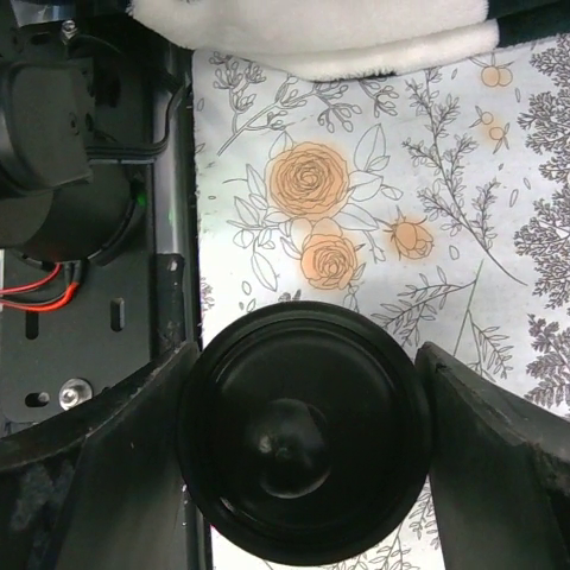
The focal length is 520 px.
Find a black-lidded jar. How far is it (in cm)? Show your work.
Location: (304, 434)
Edges: (178, 433), (430, 433)
Apparent span = 430 - 178 = 252 px
Real span ≈ 5.8 cm
Depth = focal length · real span / apparent span = 520 · 5.8 / 252 = 12.0 cm
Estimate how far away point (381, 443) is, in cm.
11.7
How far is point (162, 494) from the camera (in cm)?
11.1
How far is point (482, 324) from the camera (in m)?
0.23
